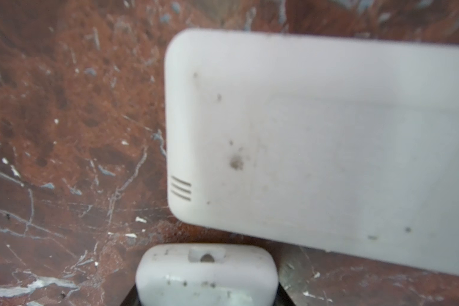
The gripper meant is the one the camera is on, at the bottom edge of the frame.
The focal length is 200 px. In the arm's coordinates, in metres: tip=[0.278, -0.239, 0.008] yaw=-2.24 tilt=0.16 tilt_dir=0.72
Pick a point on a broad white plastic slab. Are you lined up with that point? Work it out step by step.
Broad white plastic slab: pixel (328, 139)
Spot straight below the gripper: (209, 293)
Error right in the picture ≈ 0.031 m
Error up in the picture ≈ 0.074 m
Picture right, in the arm's axes = (cos(yaw), sin(yaw)) = (cos(-2.24), sin(-2.24)) = (-0.620, -0.784)
Picture up, in the arm's axes = (-sin(yaw), cos(yaw)) = (0.784, -0.620)
Move = error right × picture right + error up × picture up = 0.031 × (-0.620, -0.784) + 0.074 × (0.784, -0.620) = (0.039, -0.070) m
New position = tip + move = (0.278, -0.239) + (0.039, -0.070) = (0.317, -0.309) m
Length of the move = √(0.039² + (-0.070)²) = 0.080 m
Lined up (within 0.02 m)? 0.080 ≥ 0.02, so no
